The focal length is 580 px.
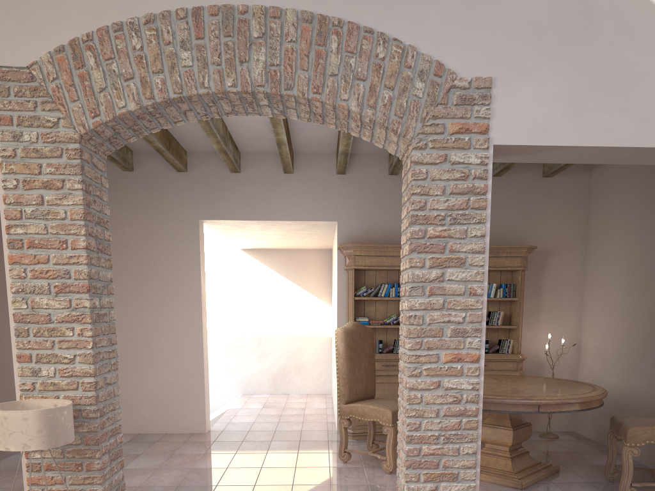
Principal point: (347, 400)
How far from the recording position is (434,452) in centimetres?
342

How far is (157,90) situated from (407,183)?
1.42m

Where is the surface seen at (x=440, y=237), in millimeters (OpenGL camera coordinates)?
(520, 908, -3233)

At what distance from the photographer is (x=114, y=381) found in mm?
3576

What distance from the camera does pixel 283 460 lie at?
5175mm

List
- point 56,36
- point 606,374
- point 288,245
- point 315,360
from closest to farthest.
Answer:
point 56,36 → point 606,374 → point 288,245 → point 315,360

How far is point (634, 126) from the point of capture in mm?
3196

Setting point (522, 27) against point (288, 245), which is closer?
point (522, 27)

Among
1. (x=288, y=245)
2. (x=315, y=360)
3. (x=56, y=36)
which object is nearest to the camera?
(x=56, y=36)

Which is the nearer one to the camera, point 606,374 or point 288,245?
point 606,374

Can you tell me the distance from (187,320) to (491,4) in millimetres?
4097

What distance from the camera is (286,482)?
14.9ft

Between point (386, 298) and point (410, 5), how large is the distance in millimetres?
3058

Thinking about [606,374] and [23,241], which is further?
[606,374]

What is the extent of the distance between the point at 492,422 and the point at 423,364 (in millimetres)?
1595

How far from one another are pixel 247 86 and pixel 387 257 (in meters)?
2.93

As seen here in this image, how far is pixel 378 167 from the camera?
5945mm

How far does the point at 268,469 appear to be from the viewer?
489cm

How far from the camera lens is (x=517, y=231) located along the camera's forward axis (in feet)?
20.0

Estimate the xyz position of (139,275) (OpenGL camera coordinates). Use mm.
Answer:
(-2156, 1298, -6010)

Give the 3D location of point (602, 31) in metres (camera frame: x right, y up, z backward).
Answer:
(1.37, 1.98, -3.11)

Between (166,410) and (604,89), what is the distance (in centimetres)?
490

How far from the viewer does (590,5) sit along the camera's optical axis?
309 cm
